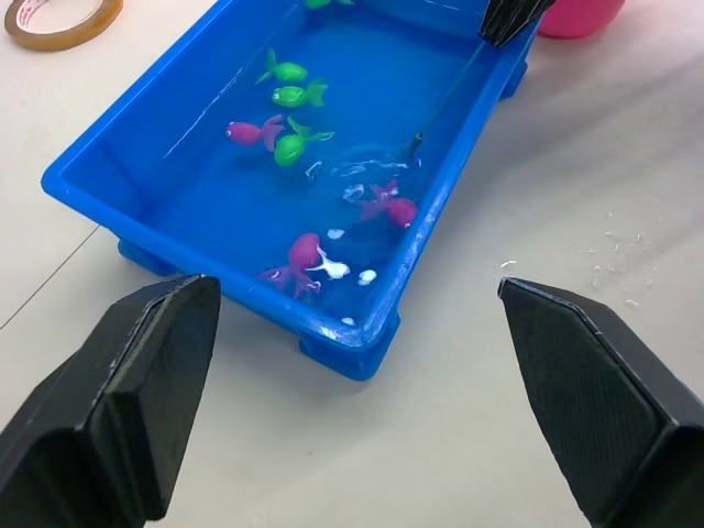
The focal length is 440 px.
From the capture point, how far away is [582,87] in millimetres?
329

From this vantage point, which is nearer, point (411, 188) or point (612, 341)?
point (612, 341)

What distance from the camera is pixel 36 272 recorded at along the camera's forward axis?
270 millimetres

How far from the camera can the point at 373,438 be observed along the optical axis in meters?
0.221

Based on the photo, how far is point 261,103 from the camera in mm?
300

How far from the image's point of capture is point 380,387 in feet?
0.757

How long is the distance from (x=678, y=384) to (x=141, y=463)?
0.253 feet

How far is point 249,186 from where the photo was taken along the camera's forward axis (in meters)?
0.278

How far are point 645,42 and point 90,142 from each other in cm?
41.3

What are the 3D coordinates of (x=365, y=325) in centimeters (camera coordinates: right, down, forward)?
(0.6, 2.5, 17.8)

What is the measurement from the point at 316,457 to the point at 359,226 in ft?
0.418

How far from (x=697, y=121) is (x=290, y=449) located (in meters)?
0.355

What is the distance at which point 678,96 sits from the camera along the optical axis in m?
0.320

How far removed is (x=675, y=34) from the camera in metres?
0.350

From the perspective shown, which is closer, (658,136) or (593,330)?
(593,330)

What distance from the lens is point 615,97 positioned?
1.061ft

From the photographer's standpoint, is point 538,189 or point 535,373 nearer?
point 535,373

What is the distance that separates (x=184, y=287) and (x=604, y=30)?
1.369 ft

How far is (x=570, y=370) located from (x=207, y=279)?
71 millimetres

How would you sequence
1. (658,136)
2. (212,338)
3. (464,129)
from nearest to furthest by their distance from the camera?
(212,338)
(464,129)
(658,136)

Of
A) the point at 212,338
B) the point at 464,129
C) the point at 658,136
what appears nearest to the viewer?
the point at 212,338

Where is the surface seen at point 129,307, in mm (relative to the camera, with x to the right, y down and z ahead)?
(-37, 7, 72)

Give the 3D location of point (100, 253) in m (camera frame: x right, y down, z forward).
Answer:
(-0.156, -0.007, 0.268)
